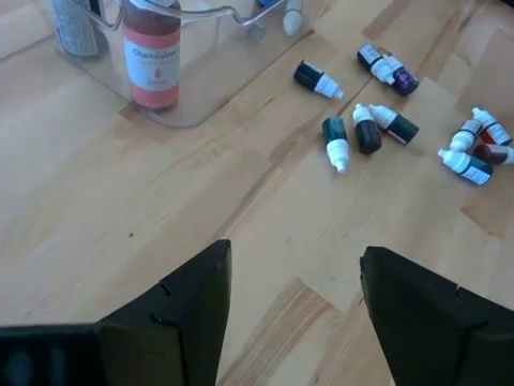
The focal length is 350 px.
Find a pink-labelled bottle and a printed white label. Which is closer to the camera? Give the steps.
Pink-labelled bottle: at (150, 27), depth ≈ 20.7 cm
Printed white label: at (152, 63), depth ≈ 22.8 cm
Comparison: 20.7 < 22.8
Closer: pink-labelled bottle
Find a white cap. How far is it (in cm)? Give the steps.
Location: (383, 114)
Opposite edges: (369, 107), (391, 121)
Apparent size = √((391 − 369)² + (121 − 107)²) = 26 px
Physical size ≈ 2.4 cm
Depth = focal length × physical size ÷ apparent size = 350 × 2.4 ÷ 26 = 32.3 cm
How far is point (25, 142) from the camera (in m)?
0.231
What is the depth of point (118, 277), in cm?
20.6
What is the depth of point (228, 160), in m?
0.264
